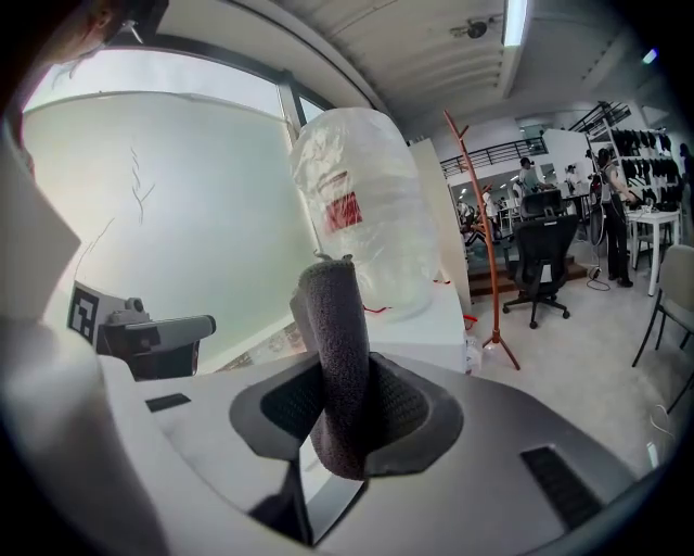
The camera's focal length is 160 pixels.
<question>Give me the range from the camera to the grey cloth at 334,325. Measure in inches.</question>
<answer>The depth is 3.4 inches.</answer>
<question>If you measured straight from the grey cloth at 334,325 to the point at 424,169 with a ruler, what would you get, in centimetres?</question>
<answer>approx 175.2 centimetres</answer>
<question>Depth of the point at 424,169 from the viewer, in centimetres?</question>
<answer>About 131.2 centimetres.</answer>
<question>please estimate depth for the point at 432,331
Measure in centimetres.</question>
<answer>Depth: 28.6 centimetres.</answer>
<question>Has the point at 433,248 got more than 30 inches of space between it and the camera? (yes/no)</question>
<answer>No</answer>
